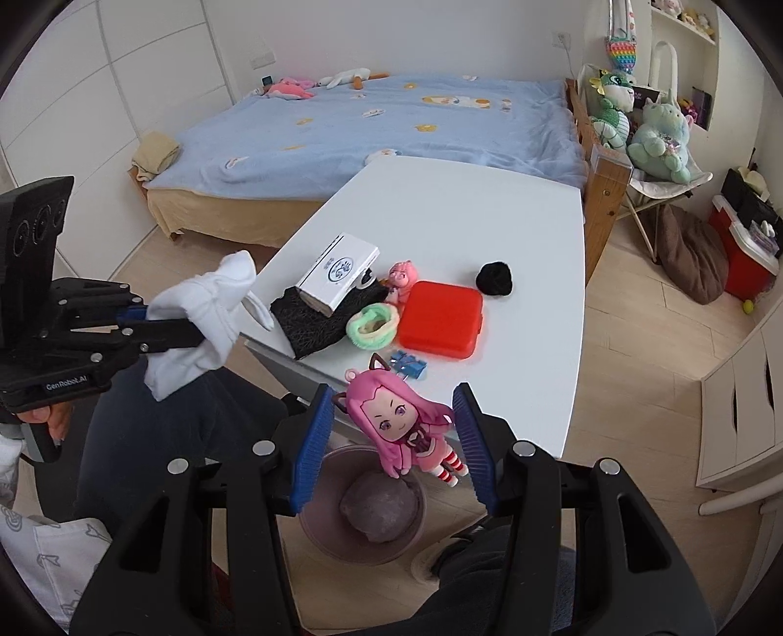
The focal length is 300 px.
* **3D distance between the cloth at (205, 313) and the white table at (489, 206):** 0.337 m
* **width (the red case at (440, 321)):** 0.064 m
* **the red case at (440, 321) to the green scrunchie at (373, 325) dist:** 0.052 m
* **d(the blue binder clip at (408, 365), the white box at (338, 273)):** 0.090 m
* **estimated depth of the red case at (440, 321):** 0.232 m
